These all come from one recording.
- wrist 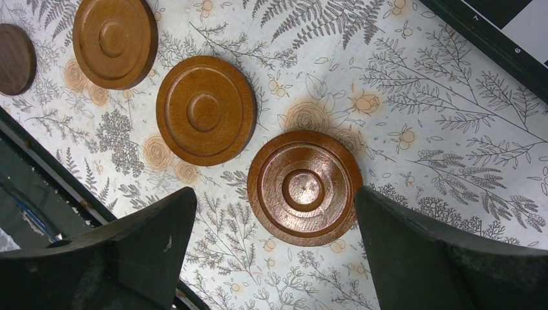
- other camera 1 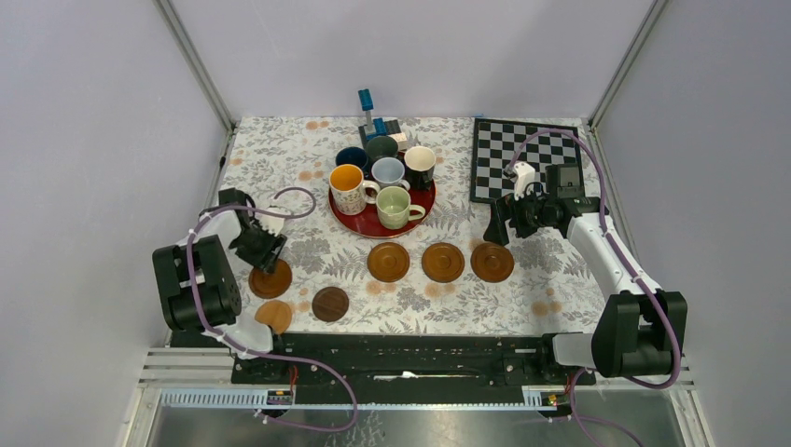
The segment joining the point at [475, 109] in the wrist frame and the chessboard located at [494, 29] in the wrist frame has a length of 5.8 cm.
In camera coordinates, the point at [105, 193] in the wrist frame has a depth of 34.6 cm.
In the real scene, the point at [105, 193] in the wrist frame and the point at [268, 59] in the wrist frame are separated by 26.1 cm, point to point.
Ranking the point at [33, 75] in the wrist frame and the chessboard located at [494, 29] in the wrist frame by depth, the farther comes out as the point at [33, 75] in the wrist frame.
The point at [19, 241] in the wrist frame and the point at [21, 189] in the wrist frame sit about 7.8 cm from each other.
